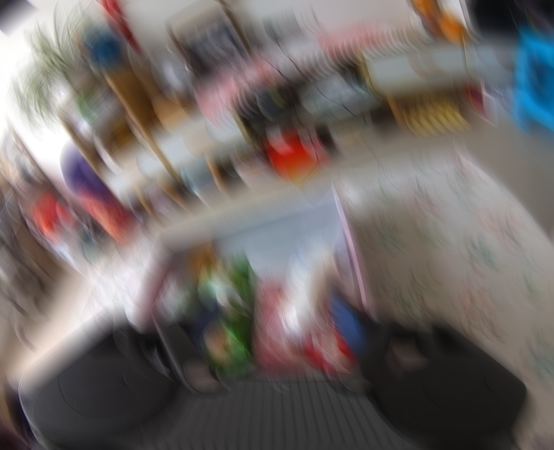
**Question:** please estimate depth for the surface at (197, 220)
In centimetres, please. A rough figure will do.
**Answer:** 113 centimeters or so.

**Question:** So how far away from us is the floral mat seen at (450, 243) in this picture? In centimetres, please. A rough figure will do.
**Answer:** Roughly 23 centimeters from the viewpoint.

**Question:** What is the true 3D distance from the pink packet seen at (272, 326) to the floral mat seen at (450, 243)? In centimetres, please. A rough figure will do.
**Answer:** ~20 centimeters

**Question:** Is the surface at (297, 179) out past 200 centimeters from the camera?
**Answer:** no

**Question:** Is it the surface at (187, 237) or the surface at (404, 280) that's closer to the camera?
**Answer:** The surface at (404, 280) is closer.

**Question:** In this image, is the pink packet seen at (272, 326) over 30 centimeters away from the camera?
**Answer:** no

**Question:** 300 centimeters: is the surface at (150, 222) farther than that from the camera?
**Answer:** no

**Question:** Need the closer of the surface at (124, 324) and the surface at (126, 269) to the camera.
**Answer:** The surface at (124, 324), by the look of it.

